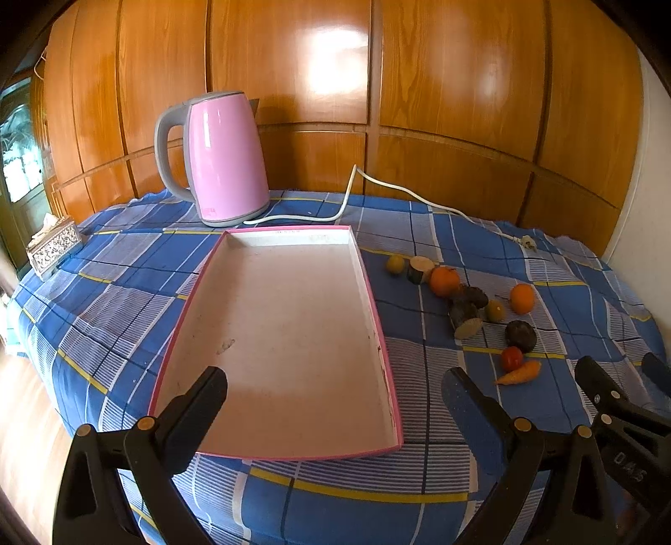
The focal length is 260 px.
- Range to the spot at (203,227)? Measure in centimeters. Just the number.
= 42.6
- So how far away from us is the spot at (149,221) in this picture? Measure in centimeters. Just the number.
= 47.7
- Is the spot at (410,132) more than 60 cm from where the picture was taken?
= No
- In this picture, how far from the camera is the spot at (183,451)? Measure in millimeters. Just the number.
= 61
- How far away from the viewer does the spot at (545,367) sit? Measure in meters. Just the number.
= 0.214
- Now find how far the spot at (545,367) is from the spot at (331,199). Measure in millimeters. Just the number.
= 471
